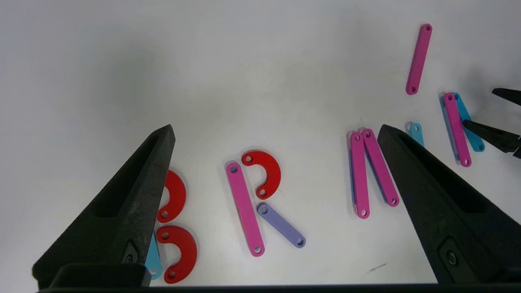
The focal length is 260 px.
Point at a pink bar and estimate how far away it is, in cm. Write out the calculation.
Pixel: (234, 172)
Endpoints: (231, 162), (259, 256)
Span in the image = √((259 - 231)² + (256 - 162)²) = 98 px
Real span ≈ 13.3 cm
Depth = focal length · real span / span in the image = 260 · 13.3 / 98 = 35.3 cm
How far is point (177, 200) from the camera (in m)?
0.34
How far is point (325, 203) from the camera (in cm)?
39.1
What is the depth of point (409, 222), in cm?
42.3
